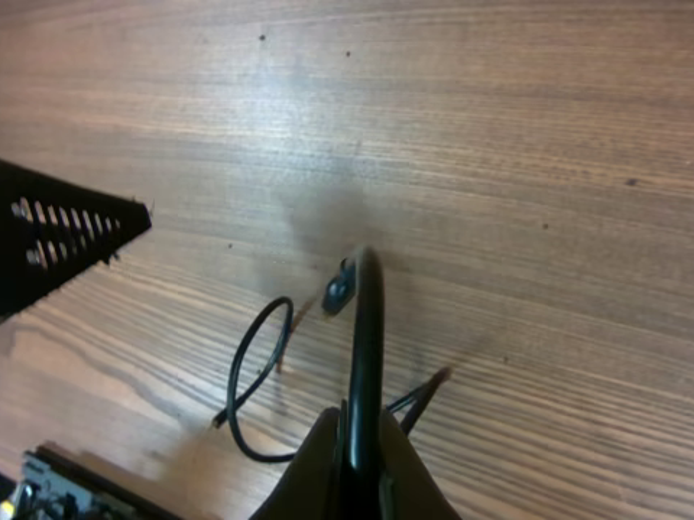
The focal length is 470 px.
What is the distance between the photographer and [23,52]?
0.526 m

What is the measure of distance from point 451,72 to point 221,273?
0.250 m

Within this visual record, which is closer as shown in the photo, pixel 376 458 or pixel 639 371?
pixel 376 458

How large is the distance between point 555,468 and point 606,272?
13.4 cm

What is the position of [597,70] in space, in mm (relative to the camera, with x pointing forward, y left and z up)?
(291, -159, 121)

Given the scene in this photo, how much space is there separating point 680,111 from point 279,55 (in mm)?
291

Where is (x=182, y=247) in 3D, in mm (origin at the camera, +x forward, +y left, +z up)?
(434, 150, 11)

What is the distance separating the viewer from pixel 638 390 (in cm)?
28.5

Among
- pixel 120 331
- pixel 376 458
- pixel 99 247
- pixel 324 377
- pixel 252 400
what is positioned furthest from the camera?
pixel 120 331

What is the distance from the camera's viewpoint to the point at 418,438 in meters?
0.345

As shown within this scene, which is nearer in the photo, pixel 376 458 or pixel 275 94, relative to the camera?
pixel 376 458

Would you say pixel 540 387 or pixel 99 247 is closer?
pixel 99 247

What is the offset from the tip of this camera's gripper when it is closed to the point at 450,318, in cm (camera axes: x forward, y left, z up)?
(23.8, -7.2, -0.7)

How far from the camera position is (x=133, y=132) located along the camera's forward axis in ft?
1.501

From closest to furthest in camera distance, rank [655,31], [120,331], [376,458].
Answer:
[376,458]
[655,31]
[120,331]

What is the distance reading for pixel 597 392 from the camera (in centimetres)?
29.5

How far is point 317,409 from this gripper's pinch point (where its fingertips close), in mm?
299

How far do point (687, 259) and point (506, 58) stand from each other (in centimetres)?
17.1

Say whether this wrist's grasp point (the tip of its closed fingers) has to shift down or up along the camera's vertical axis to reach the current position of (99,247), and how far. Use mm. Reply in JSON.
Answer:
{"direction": "up", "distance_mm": 40}

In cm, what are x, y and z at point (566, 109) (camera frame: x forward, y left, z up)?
(29.9, -14.2, 9.8)

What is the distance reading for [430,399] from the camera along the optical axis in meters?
0.341

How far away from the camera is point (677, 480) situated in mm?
278

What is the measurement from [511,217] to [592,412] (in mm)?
136

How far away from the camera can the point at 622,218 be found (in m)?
0.287

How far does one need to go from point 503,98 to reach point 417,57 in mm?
72

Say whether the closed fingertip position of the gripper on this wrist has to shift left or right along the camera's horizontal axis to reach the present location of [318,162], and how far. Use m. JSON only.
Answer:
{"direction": "left", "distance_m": 0.024}

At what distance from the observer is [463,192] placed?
32.7 centimetres
